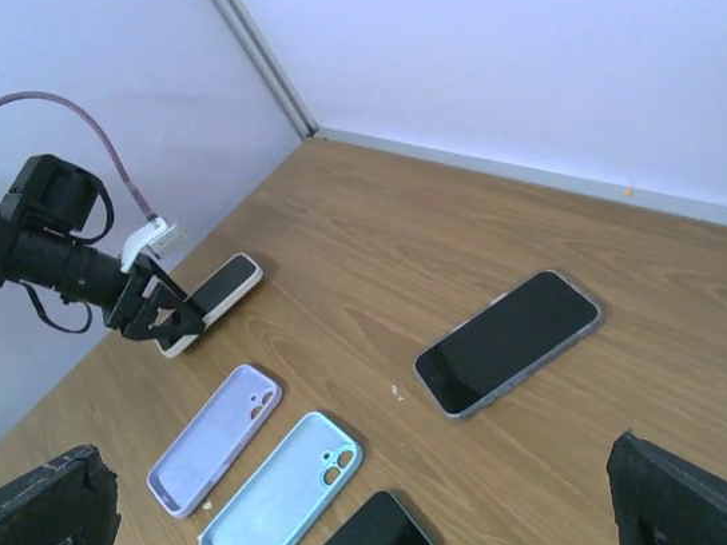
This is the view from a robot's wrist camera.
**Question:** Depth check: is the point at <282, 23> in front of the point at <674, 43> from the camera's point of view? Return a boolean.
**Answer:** false

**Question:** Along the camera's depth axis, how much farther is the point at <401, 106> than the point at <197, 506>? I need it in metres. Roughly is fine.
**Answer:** around 0.19 m

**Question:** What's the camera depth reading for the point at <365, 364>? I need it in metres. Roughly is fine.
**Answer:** around 0.49 m

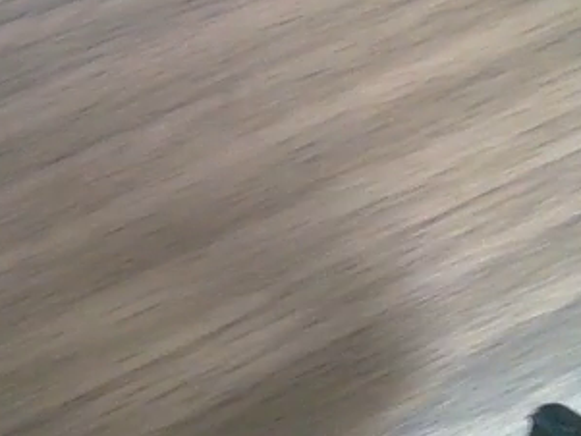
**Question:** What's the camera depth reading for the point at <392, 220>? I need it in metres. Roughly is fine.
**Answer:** around 0.11 m

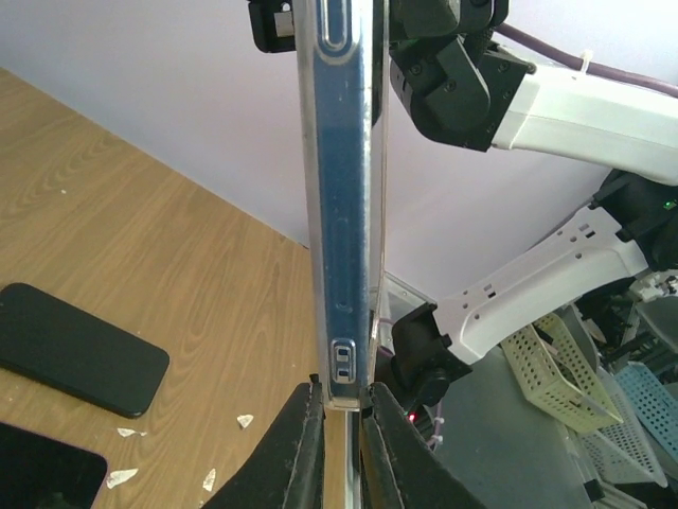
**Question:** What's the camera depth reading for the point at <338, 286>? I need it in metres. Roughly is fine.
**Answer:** around 0.07 m

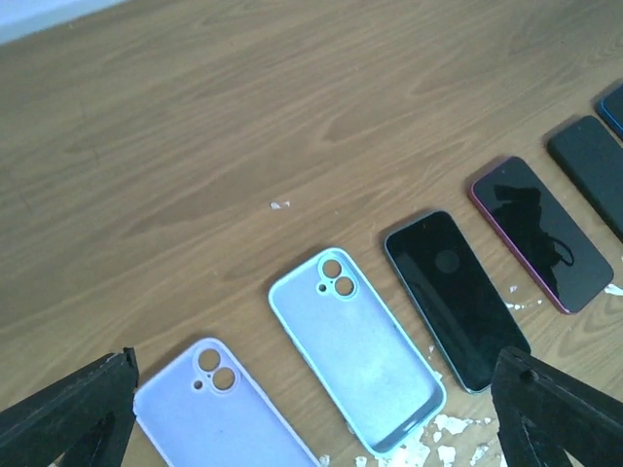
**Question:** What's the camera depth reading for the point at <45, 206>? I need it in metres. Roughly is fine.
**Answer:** around 0.30 m

